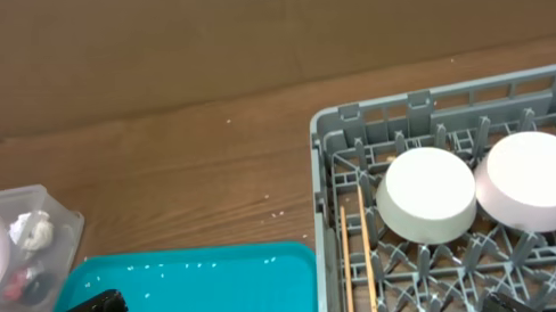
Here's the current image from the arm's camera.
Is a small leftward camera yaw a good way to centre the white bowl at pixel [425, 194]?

no

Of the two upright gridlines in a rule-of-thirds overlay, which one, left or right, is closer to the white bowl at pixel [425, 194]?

right

